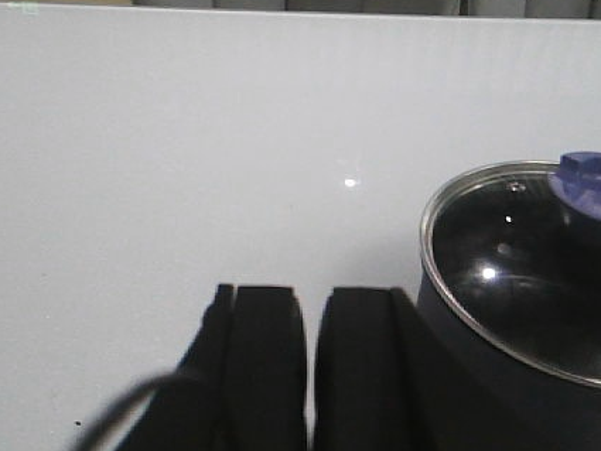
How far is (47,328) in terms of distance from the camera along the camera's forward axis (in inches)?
17.25

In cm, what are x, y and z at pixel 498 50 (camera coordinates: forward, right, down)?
(77.2, 22.5, -19.9)

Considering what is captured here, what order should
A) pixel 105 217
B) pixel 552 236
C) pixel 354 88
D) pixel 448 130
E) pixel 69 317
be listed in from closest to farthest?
pixel 552 236 < pixel 69 317 < pixel 105 217 < pixel 448 130 < pixel 354 88

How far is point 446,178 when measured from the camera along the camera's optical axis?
0.576 m

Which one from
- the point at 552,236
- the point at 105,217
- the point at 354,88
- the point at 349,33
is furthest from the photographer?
the point at 349,33

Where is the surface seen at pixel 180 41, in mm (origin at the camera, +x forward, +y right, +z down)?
(758, -133, -203)

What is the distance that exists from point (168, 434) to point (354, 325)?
0.036m

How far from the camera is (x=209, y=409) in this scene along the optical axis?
0.081m

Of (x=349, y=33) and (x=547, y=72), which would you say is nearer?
(x=547, y=72)

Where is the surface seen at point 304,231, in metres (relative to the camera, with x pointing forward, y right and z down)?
(0.519, 0.003, 0.004)

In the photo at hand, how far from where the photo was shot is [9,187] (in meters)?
0.547

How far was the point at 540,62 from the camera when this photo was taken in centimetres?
75.2

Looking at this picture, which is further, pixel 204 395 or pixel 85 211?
pixel 85 211

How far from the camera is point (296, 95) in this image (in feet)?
2.218

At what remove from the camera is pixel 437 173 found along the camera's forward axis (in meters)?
0.583

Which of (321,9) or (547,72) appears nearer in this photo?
(547,72)

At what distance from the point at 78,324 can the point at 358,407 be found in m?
0.384

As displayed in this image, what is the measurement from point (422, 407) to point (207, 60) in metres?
0.684

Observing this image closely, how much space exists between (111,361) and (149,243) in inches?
4.17

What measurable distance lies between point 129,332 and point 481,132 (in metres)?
0.370

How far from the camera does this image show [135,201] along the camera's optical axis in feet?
1.769

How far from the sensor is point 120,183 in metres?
0.557

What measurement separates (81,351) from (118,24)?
1.553ft
